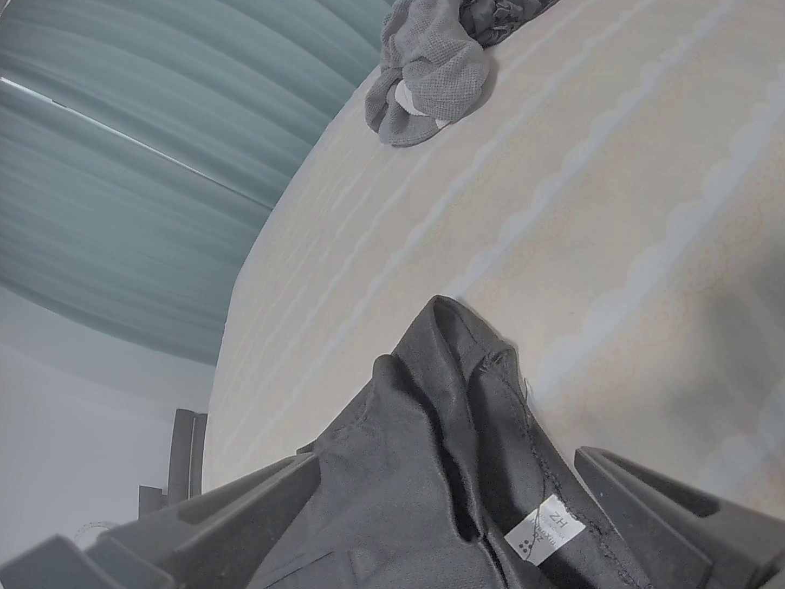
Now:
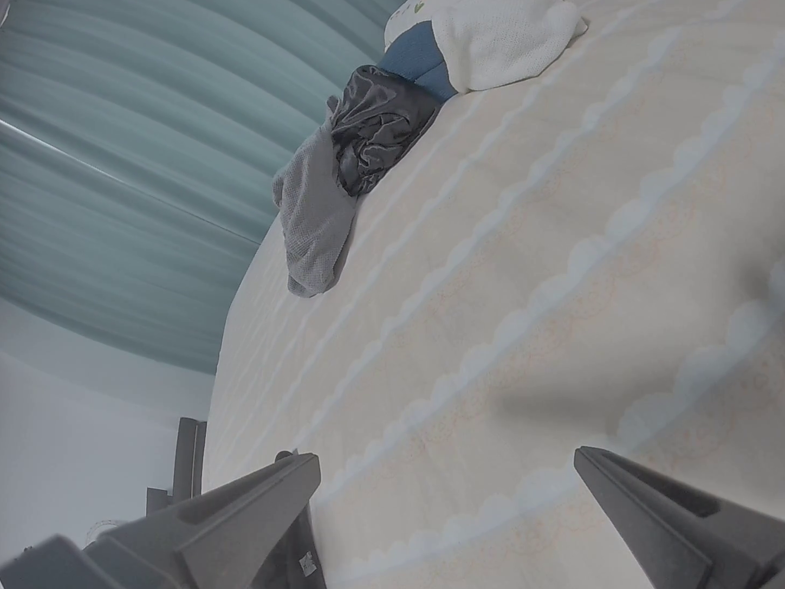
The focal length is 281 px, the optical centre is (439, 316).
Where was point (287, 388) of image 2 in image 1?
[397, 243]
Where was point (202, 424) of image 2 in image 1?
[201, 414]
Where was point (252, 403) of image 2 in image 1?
[298, 322]
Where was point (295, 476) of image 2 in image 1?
on the gripper
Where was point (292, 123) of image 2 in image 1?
[317, 79]
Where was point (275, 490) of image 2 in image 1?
on the gripper
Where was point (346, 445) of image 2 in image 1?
[646, 200]
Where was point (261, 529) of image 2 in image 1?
on the gripper
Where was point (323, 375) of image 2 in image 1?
[515, 166]
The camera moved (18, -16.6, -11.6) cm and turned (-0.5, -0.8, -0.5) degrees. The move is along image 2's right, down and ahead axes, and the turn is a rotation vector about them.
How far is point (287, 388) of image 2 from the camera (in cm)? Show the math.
Same point in image 1: (397, 243)
Lens distortion: too large to triangulate
Depth ≈ 35.7 cm
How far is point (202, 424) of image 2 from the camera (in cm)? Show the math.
Same point in image 1: (201, 414)
Lens distortion: too large to triangulate
Depth ≈ 191.4 cm
